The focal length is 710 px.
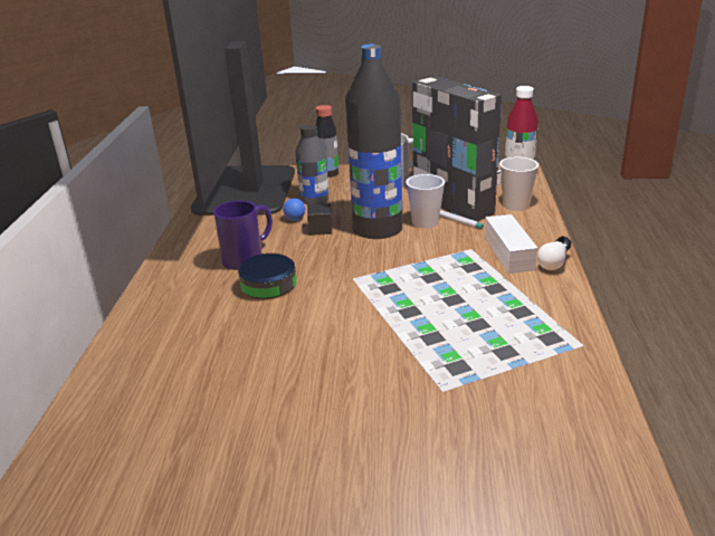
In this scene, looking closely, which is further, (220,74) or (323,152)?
(323,152)

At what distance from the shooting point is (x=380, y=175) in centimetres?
115.1

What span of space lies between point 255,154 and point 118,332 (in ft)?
1.58

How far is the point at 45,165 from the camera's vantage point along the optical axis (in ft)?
7.10

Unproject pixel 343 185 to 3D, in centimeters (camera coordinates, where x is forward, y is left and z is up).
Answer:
(141.1, 2.7, 16.2)

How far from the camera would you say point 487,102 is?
114.6cm

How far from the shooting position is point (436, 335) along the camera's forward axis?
0.96 m

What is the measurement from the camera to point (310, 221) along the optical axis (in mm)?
1218

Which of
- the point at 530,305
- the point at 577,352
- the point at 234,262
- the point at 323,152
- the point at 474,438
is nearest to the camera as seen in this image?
the point at 474,438

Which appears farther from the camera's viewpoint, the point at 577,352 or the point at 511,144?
the point at 511,144

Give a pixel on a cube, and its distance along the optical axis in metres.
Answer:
(320,219), 1.217 metres

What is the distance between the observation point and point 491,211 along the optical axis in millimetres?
1260

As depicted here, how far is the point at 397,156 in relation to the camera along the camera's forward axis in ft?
3.78

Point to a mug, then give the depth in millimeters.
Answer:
(239, 231), 1107 millimeters

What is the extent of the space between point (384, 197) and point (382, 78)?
191mm

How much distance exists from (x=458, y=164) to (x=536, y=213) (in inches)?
6.89

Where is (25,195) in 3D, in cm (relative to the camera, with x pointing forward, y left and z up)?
(213.8, 96.5, 21.0)

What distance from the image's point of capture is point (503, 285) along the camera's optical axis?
106.1cm

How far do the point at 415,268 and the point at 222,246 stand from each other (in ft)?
0.99

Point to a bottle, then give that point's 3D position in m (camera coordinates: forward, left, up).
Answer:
(327, 137), at (1.408, 0.058, 0.257)
